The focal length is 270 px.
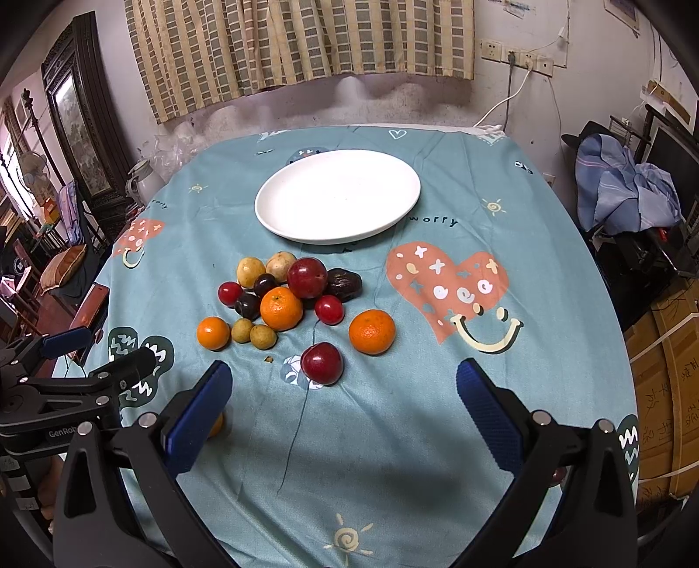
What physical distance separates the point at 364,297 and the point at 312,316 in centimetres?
6.1

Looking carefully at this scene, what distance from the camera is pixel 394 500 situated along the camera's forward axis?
16.9cm

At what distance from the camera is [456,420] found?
0.203 metres

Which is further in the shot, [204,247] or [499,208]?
[204,247]

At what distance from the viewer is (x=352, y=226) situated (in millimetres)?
370

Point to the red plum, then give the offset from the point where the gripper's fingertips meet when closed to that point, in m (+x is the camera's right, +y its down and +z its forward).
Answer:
[322,363], offset (-0.022, 0.032, 0.100)

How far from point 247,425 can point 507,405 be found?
0.768 ft

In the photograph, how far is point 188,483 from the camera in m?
0.180

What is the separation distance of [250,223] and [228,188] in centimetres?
16.0

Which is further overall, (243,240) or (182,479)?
(243,240)

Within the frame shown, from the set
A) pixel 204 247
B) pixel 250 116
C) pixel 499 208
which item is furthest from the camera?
pixel 250 116

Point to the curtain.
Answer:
(297, 44)

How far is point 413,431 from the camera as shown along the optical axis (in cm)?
20.5

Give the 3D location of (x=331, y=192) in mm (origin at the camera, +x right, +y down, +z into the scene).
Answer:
(-24, -156, 430)

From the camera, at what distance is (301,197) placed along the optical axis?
0.430 m

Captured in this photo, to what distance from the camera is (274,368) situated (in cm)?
26.3

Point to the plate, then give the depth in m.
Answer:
(337, 195), 0.422 m

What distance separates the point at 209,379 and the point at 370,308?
21.4 centimetres

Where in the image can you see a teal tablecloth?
(393, 437)

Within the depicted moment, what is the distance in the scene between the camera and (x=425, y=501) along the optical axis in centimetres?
16.4

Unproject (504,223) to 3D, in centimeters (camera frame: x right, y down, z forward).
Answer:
(23.1, -9.1, 33.5)
